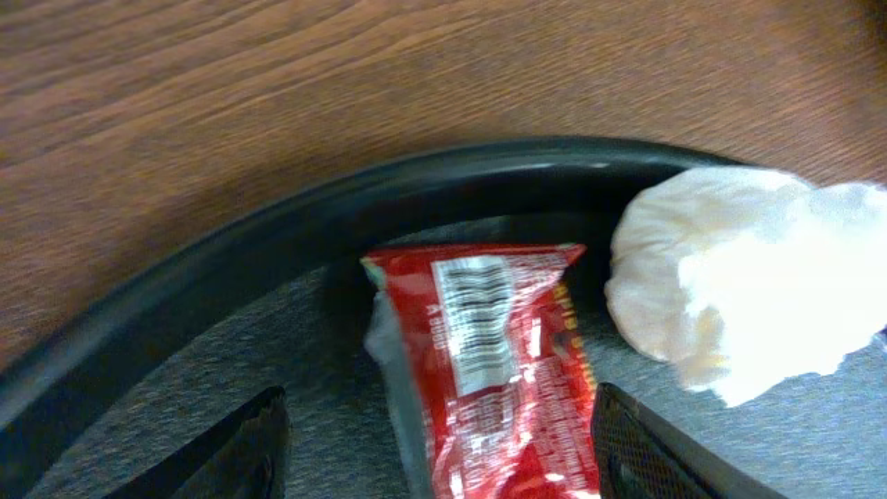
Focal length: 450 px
How far does the hand have to reach forward to get level with the red wrapper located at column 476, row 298? [centimetres] A rough figure will do. 2 centimetres
Give me the in-plane correction for aiming the gripper at the black tray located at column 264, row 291. [centimetres] A rough figure will do. left by 4 centimetres, up by 1 centimetre
